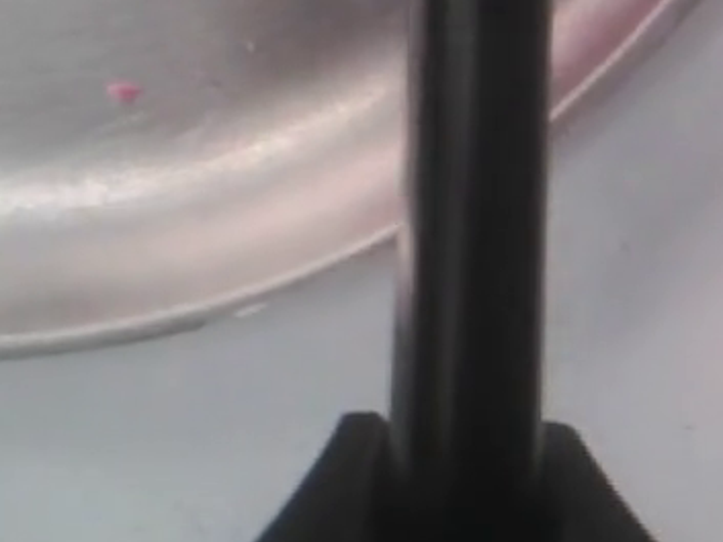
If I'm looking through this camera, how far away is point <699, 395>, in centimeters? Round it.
16 centimeters
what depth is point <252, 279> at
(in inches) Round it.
6 inches
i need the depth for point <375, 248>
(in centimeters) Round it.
15 centimeters
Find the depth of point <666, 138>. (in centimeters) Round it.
15 centimeters
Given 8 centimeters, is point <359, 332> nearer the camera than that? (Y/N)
N
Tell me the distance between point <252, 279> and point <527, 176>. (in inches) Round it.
2 inches
